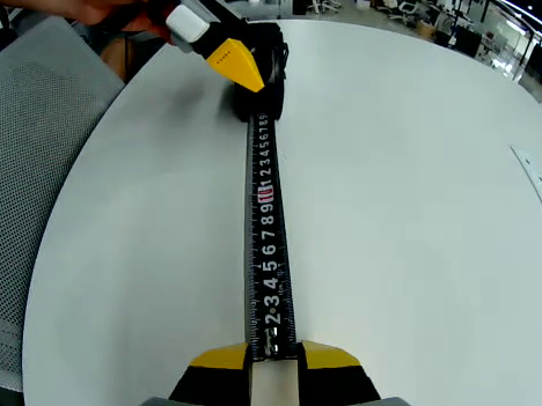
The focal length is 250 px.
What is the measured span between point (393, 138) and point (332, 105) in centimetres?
7.1

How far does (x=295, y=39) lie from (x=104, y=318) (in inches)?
18.56

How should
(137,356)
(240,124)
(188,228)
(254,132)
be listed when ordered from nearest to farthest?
(137,356), (188,228), (254,132), (240,124)

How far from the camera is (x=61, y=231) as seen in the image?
16.7 centimetres

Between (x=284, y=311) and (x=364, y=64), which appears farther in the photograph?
(x=364, y=64)

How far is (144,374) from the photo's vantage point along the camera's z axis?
108 millimetres

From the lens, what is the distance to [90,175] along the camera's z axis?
20.3 cm

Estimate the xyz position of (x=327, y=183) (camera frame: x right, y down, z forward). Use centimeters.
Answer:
(4.2, -1.5, 18.2)

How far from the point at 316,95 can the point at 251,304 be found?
0.226m

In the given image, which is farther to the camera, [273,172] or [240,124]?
[240,124]

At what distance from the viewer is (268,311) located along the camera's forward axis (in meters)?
0.117

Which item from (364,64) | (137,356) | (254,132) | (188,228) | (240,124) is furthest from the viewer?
(364,64)

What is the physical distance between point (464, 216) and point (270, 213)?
16.7 cm

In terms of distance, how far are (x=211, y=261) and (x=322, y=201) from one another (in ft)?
0.284

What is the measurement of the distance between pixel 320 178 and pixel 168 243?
12.0 cm

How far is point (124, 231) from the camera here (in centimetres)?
16.4

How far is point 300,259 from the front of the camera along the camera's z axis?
5.85 inches

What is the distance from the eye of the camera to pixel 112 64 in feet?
2.290

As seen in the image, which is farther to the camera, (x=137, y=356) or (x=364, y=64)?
(x=364, y=64)

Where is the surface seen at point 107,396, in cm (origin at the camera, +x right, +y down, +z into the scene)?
(-10.9, 12.3, 9.5)

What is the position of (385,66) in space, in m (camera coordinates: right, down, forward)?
(0.176, -0.218, 0.312)

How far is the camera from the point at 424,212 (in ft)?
0.543

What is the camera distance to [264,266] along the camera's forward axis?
132 mm
